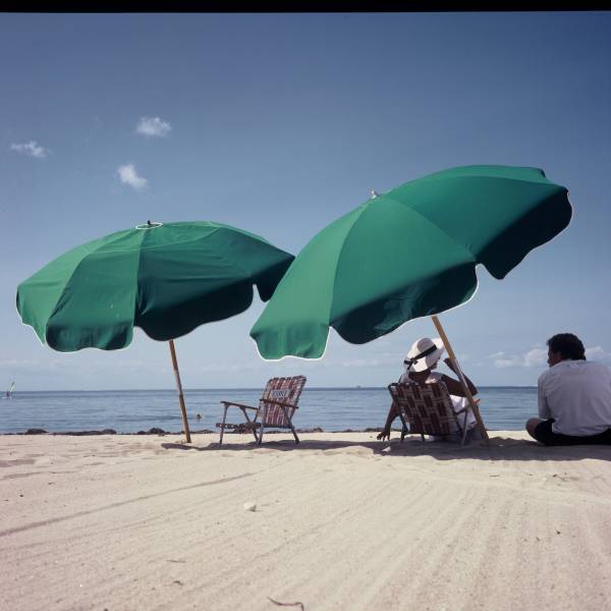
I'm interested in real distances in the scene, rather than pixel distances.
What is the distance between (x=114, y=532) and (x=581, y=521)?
2209 millimetres

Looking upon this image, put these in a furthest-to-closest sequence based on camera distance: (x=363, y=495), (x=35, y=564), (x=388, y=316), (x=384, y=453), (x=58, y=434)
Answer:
1. (x=58, y=434)
2. (x=384, y=453)
3. (x=388, y=316)
4. (x=363, y=495)
5. (x=35, y=564)

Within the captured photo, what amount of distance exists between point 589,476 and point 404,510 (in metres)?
1.66

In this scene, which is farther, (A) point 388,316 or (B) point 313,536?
(A) point 388,316

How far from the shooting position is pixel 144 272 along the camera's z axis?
603 cm

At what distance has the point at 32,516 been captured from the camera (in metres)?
3.07

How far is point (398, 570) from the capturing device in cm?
218

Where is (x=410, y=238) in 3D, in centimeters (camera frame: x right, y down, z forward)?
(86, -54, 473)

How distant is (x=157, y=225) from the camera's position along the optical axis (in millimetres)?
6961

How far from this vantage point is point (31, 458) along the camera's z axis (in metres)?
5.35

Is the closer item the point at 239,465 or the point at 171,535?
the point at 171,535

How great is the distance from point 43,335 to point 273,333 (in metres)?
2.59

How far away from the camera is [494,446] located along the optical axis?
5672 millimetres

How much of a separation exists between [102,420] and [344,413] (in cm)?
857

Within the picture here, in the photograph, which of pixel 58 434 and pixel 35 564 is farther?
pixel 58 434

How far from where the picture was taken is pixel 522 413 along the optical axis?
19984 millimetres

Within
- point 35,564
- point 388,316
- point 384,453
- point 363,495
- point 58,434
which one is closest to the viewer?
point 35,564

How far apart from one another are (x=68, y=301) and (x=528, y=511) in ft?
15.7

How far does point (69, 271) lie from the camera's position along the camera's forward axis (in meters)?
6.22

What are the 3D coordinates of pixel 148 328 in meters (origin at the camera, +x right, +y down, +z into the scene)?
(-1.57, 0.23, 5.82)

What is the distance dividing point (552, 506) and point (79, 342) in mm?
4482

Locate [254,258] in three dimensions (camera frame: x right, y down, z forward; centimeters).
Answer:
(-59, -54, 670)

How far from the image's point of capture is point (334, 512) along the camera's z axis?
3.08m
